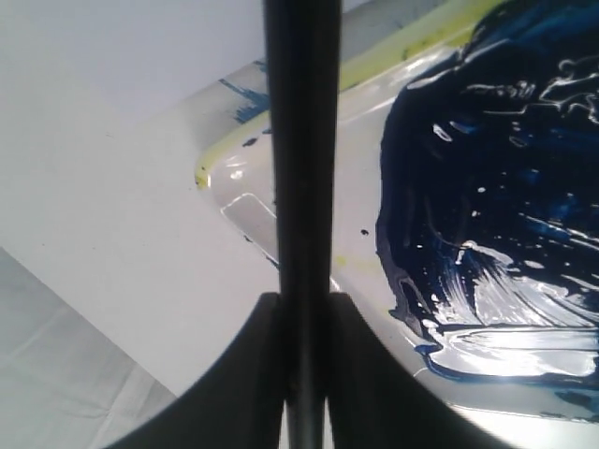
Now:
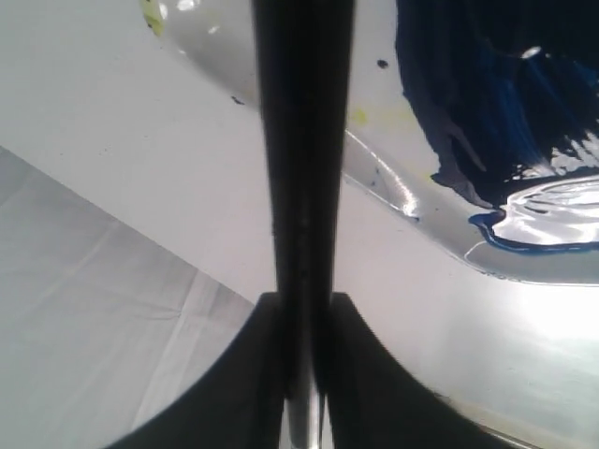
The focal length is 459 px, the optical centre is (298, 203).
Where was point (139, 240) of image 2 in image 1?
[83, 329]
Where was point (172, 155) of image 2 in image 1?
[162, 262]
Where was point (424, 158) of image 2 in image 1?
[385, 297]
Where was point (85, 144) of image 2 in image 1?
[74, 240]
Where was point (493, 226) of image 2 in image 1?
[432, 355]
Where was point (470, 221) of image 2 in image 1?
[415, 349]
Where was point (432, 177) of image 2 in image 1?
[390, 311]
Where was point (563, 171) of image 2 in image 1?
[488, 323]
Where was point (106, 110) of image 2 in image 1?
[113, 219]
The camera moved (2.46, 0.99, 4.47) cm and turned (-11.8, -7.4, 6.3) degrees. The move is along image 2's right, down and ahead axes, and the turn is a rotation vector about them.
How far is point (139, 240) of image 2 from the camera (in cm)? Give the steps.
In image 1: (83, 329)
Lens distortion: small
Without the rotation = (83, 329) rotated by (11.8, 7.4, -6.3) degrees = (167, 246)
Disparity in x = 167 − 139 = 28 px
Pixels from centre = 167 − 298 = -131 px
Depth = (focal length × move right − pixels from centre × move ahead) ÷ disparity = (459 × 2.46 − (-131) × 4.47) ÷ 28 = (1129.14 − (-585.57)) ÷ 28 = 1714.71 ÷ 28 = 61.2 cm
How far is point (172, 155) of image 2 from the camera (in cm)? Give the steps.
In image 1: (162, 262)
Lens distortion: small
Without the rotation = (162, 262) rotated by (11.8, 7.4, -6.3) degrees = (227, 178)
Disparity in x = 227 − 172 = 55 px
Pixels from centre = 227 − 298 = -71 px
Depth = (focal length × move right − pixels from centre × move ahead) ÷ disparity = (459 × 2.46 − (-71) × 4.47) ÷ 55 = (1129.14 − (-317.37)) ÷ 55 = 1446.51 ÷ 55 = 26.3 cm
